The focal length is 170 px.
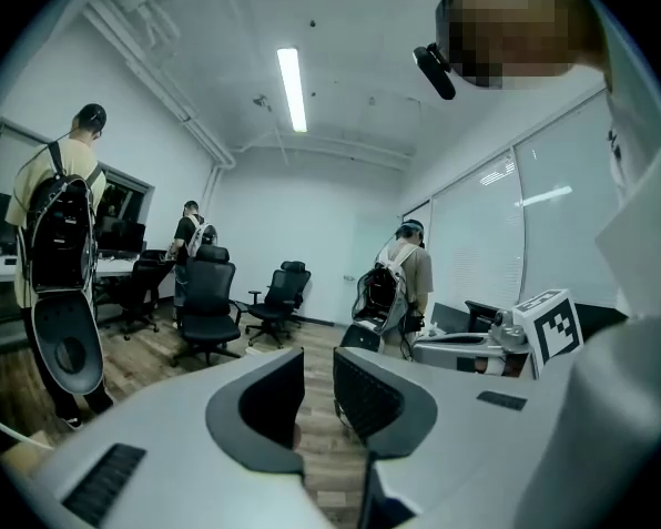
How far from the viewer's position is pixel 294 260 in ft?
10.442

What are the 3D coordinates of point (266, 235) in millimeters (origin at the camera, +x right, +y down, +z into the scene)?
(-1260, -574, 3162)

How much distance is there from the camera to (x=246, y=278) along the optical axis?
10.280 ft

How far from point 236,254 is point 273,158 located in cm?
223.7

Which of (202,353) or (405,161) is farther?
(405,161)

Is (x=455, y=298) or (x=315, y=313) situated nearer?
(x=455, y=298)

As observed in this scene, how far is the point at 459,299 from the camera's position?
137.8cm

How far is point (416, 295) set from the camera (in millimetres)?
941

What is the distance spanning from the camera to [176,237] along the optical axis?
153.7 centimetres

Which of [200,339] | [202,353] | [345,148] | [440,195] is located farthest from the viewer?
[345,148]

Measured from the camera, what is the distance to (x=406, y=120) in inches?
85.98

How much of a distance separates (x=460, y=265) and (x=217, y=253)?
2.548 meters

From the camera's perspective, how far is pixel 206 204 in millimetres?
2872

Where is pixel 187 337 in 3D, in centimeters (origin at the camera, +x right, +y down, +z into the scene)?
(-112.7, 58.1, 101.8)

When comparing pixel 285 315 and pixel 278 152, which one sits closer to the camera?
pixel 285 315

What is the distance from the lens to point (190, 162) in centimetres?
215.2

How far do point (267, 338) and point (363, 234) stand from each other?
8.167 ft

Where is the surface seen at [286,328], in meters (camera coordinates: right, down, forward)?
(-0.743, 1.098, 2.691)

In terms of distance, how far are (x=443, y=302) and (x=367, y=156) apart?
120.55 inches

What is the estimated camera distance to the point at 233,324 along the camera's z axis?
1458 mm

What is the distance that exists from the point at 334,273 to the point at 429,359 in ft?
10.004

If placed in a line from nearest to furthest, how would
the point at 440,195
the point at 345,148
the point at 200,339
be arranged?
the point at 200,339 < the point at 440,195 < the point at 345,148

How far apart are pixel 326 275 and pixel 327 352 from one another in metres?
1.432
